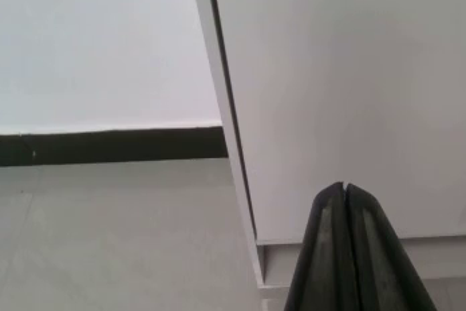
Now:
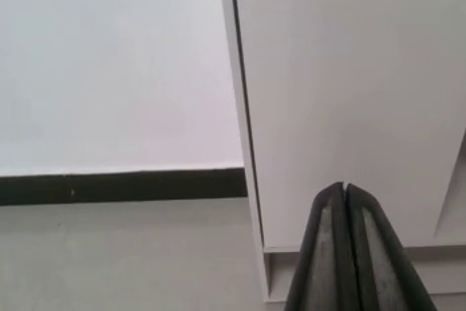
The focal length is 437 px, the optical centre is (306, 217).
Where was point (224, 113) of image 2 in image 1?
[206, 63]
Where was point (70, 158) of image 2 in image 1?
[27, 116]
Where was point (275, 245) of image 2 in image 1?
[269, 238]
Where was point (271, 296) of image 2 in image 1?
[266, 283]
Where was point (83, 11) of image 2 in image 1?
out of view
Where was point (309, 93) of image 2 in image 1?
[312, 69]
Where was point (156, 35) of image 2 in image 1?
out of view
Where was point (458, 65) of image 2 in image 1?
out of view
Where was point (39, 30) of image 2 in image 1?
out of view
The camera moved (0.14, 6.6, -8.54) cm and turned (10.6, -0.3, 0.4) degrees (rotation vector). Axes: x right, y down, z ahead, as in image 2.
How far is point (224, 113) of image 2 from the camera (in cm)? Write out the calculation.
In image 1: (206, 63)
Lens distortion: small
Corrected for the turn = (206, 63) rotated by (-10.6, 0.3, -0.4) degrees = (212, 150)
Shift in y = 150 - 113 = 37 px
Pixels from centre = 150 - 217 = -67 px
Depth = (focal length × move down - pixels from centre × move ahead) / shift = (437 × 6.6 - (-67) × (-8.54)) / 37 = (2884.2 - 572.18) / 37 = 2312.02 / 37 = 62.5 cm
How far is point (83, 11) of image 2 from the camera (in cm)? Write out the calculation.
In image 1: out of view, so can't triangulate
Estimated depth ≈ 52.6 cm
